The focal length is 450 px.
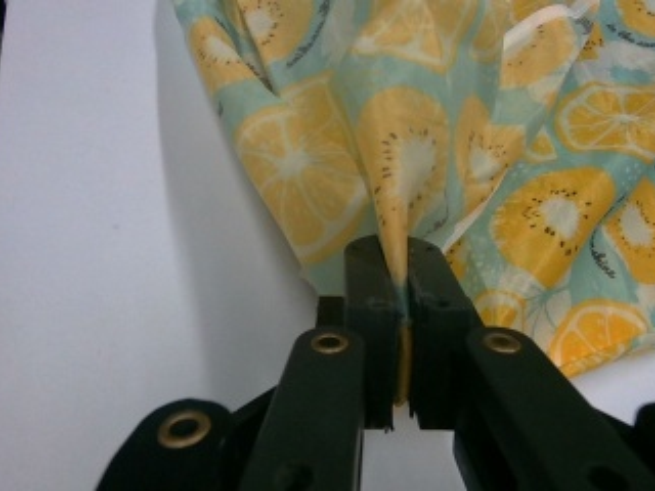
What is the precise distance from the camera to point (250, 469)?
4.9 centimetres

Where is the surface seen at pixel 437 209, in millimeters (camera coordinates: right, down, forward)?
(32, -10, 127)

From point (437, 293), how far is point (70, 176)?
0.133m

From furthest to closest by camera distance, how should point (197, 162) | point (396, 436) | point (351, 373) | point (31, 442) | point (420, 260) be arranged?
point (197, 162)
point (396, 436)
point (31, 442)
point (420, 260)
point (351, 373)

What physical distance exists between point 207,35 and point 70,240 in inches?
3.38

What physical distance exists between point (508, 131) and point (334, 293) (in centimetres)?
8.9

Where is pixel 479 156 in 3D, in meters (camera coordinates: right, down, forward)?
(0.052, -0.031, 0.150)

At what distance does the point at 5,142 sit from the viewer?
15.5 centimetres

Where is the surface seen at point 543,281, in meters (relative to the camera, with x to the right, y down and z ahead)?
(0.067, 0.011, 0.135)

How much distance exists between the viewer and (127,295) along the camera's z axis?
0.140 m

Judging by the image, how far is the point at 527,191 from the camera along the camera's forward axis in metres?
0.152

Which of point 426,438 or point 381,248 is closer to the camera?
point 381,248

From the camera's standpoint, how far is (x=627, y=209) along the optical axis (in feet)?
0.565

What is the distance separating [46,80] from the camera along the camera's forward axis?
17.1 cm

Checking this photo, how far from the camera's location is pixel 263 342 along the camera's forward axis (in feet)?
0.464

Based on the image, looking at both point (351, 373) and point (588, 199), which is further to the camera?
point (588, 199)

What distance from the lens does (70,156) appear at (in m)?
0.158

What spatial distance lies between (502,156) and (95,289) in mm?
140

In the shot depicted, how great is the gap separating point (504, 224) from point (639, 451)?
9.6 centimetres

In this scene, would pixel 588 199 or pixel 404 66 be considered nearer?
pixel 404 66

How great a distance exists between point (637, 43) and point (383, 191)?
0.169m

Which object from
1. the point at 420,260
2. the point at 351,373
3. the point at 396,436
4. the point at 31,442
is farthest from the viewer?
the point at 396,436

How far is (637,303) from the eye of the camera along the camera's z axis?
0.160 meters
